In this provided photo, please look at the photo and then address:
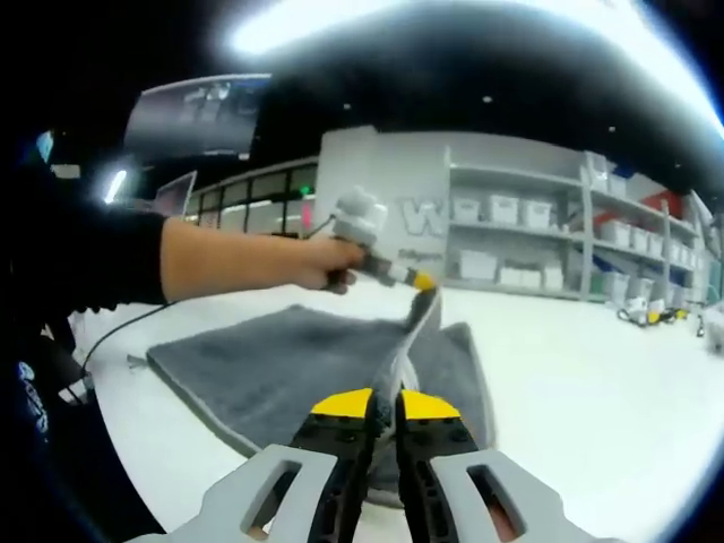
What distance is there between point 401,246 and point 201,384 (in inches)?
120.48

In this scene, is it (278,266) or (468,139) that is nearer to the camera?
(278,266)

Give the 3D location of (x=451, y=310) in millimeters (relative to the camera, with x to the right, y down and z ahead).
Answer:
(211, 80, 638)

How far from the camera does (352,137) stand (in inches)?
121.81

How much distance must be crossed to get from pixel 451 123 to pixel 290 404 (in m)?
3.696

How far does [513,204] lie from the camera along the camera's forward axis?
6.426 ft

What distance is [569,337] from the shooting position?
1.235ft

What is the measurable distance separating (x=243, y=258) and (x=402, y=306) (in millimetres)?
483

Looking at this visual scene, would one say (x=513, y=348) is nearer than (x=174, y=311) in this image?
Yes

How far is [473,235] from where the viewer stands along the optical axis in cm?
259.5

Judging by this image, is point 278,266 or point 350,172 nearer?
point 278,266

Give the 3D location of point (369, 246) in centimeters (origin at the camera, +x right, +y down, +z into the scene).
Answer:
(-0.9, -4.8, 32.2)

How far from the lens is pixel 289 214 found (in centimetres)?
408.7

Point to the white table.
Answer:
(588, 385)

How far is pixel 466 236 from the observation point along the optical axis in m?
2.622

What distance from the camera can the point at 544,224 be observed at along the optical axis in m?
1.957

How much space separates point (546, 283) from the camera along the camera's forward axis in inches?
83.49

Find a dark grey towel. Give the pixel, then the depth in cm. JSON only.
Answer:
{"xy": [272, 368], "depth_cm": 24.6}

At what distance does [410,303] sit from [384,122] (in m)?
3.320
